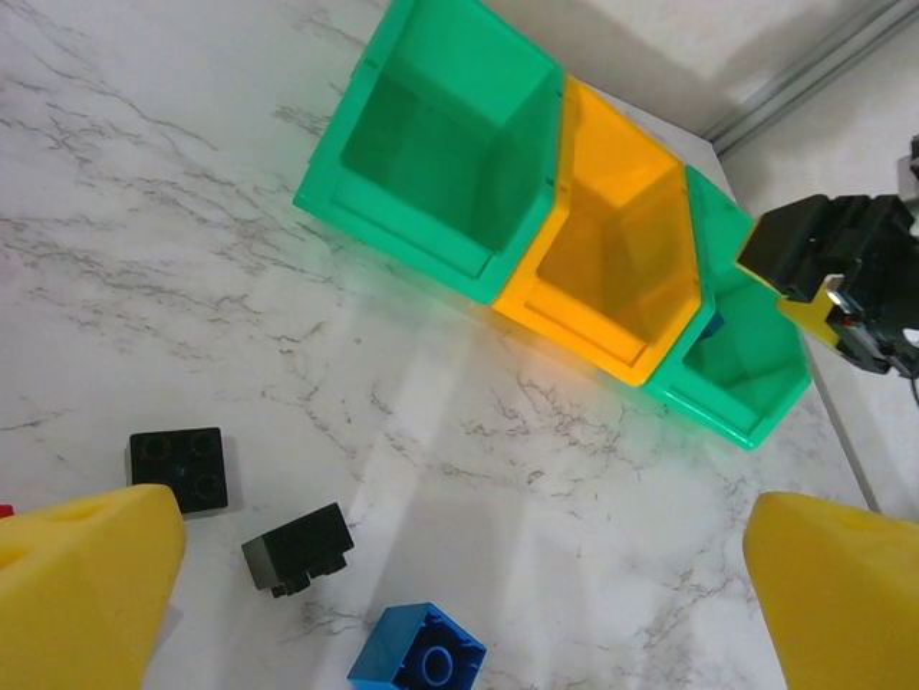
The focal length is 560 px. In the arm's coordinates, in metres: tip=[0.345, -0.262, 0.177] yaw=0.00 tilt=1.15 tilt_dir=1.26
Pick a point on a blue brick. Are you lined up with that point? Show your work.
Blue brick: at (417, 650)
Where the gripper would land if lowered straight down: (223, 599)
Gap right in the picture ≈ 0.066 m
Gap up in the picture ≈ -0.016 m
Picture right, in the arm's axes = (cos(yaw), sin(yaw)) = (cos(0.00), sin(0.00)) = (1.000, 0.000)
Picture up, in the arm's axes = (-sin(yaw), cos(yaw)) = (0.000, 1.000)
Move = gap right * picture right + gap up * picture up = 0.066 * (1.000, 0.000) + (-0.016) * (0.000, 1.000) = (0.066, -0.016) m
Target = tip + move = (0.345, -0.262) + (0.066, -0.016) = (0.411, -0.278) m
Length of the move = sqrt(0.066^2 + (-0.016)^2) = 0.068 m
Lined up (within 0.02 m)? 0.068 >= 0.02, so no
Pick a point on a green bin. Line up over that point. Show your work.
Green bin: at (435, 161)
Where the gripper would land if lowered straight down: (223, 599)
Gap right in the picture ≈ 0.079 m
Gap up in the picture ≈ 0.280 m
Picture right, in the arm's axes = (cos(yaw), sin(yaw)) = (cos(0.00), sin(0.00)) = (1.000, 0.000)
Picture up, in the arm's axes = (-sin(yaw), cos(yaw)) = (0.000, 1.000)
Move = gap right * picture right + gap up * picture up = 0.079 * (1.000, 0.000) + 0.280 * (0.000, 1.000) = (0.079, 0.280) m
Target = tip + move = (0.345, -0.262) + (0.079, 0.280) = (0.424, 0.018) m
Length of the move = sqrt(0.079^2 + 0.280^2) = 0.291 m
Lined up already (within 0.02 m)? 0.291 >= 0.02, so no
